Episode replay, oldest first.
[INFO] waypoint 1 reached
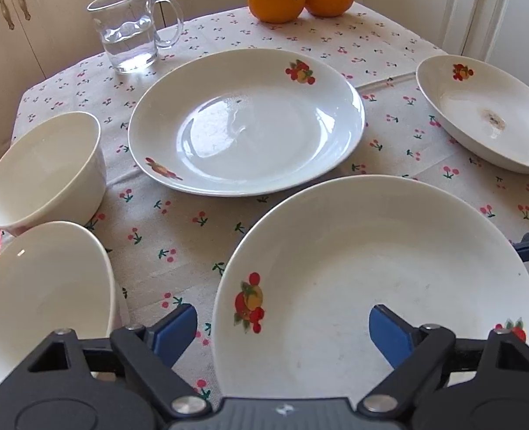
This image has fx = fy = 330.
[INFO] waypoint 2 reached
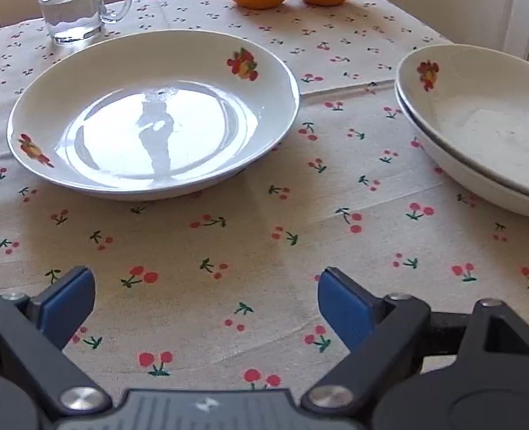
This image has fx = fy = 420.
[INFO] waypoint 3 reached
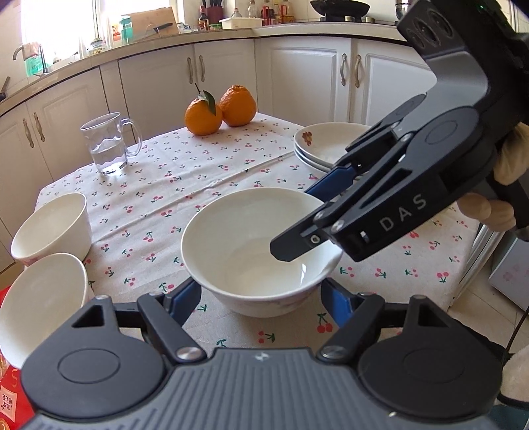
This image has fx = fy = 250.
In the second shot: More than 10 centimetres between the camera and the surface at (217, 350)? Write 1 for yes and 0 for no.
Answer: 1
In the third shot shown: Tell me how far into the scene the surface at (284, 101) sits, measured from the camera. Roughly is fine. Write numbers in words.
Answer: One hundred twenty centimetres
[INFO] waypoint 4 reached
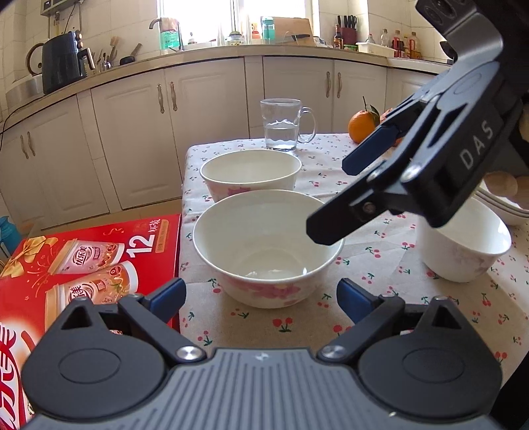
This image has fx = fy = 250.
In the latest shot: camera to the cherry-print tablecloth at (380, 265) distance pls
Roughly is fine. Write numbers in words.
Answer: Twenty-one centimetres
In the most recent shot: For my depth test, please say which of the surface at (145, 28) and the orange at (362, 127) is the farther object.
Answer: The surface at (145, 28)
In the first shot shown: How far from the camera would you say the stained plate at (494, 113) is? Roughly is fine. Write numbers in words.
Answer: Twenty-seven centimetres
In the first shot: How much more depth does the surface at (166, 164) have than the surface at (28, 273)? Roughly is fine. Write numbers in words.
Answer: Eight centimetres
